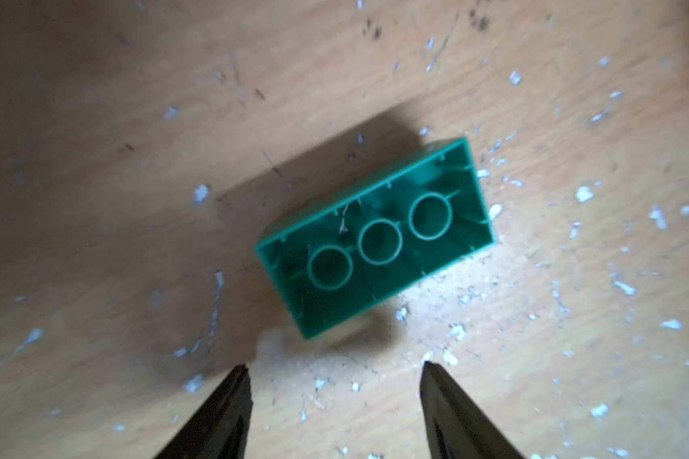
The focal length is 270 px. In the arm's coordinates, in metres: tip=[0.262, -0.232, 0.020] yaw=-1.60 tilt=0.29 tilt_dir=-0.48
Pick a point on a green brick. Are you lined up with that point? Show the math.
Green brick: at (396, 247)
Spot straight below the gripper: (327, 353)
Gap right in the image: about 0.019 m
Gap up in the image: about 0.046 m
Image right, in the arm's axes = (cos(yaw), sin(yaw)) = (cos(-1.60), sin(-1.60)) = (-0.029, -1.000)
Image up, in the arm's axes = (-sin(yaw), cos(yaw)) = (1.000, -0.029)
Move = gap right * image right + gap up * image up = 0.019 * (-0.029, -1.000) + 0.046 * (1.000, -0.029) = (0.045, -0.020) m
Goal = tip + move = (0.262, -0.232) + (0.045, -0.020) = (0.307, -0.252) m
Length of the move = sqrt(0.045^2 + (-0.020)^2) = 0.049 m
Lined up (within 0.02 m)? 0.049 >= 0.02, so no
